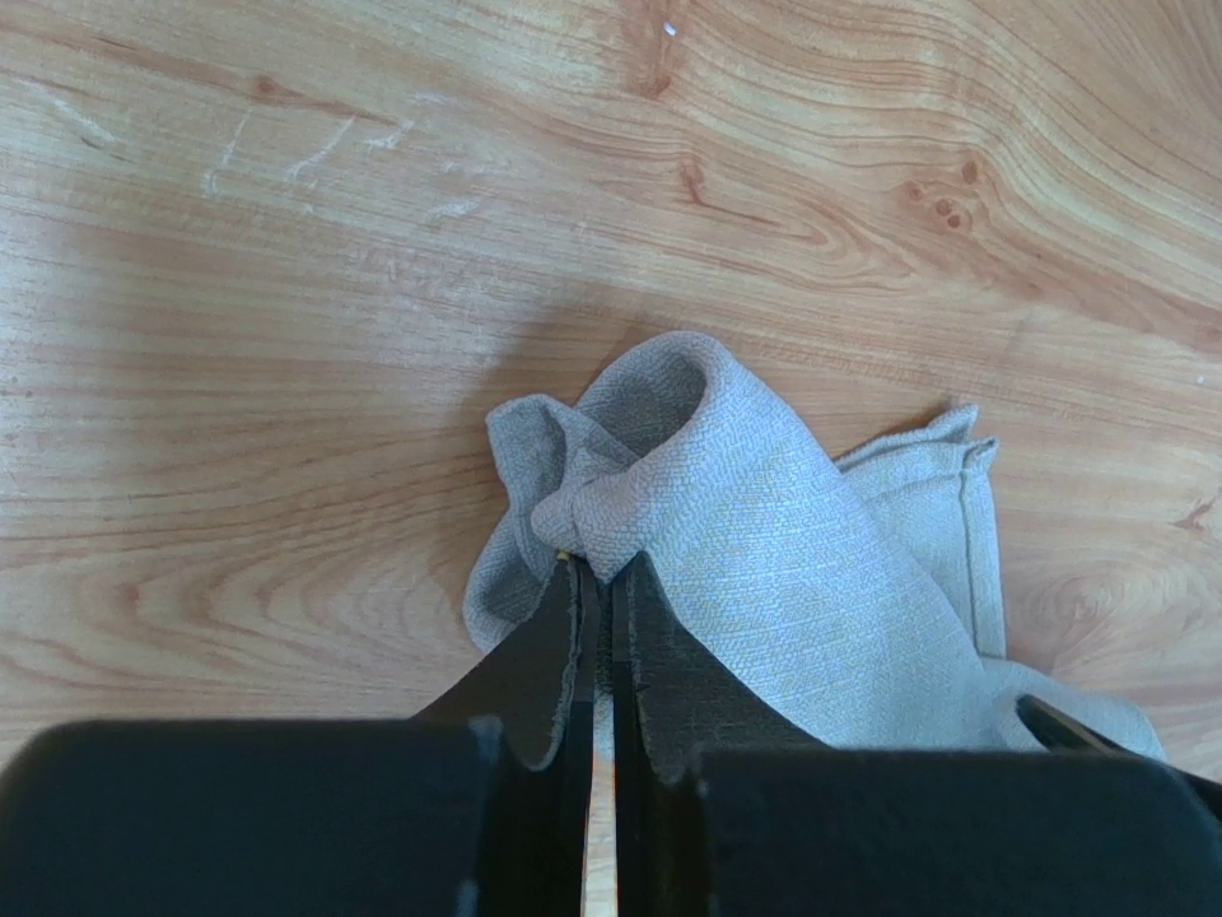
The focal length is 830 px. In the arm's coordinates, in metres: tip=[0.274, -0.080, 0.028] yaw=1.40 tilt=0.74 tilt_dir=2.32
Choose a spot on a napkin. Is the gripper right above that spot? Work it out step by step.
Napkin: pixel (780, 555)
Going straight down, the gripper lands at: (554, 529)
Offset right in the picture: about 0.039 m
Offset up in the picture: about -0.004 m
Picture right, in the arm's axes = (cos(yaw), sin(yaw)) = (cos(1.40), sin(1.40)) = (0.170, 0.985)
Picture up, in the arm's axes = (-sin(yaw), cos(yaw)) = (-0.985, 0.170)
Move = offset right * picture right + offset up * picture up = 0.039 * (0.170, 0.985) + (-0.004) * (-0.985, 0.170) = (0.011, 0.038) m
New position = tip + move = (0.274, -0.080) + (0.011, 0.038) = (0.285, -0.042) m
Distance to move = sqrt(0.011^2 + 0.038^2) = 0.040 m
Lined up (within 0.02 m)? 0.040 >= 0.02, so no
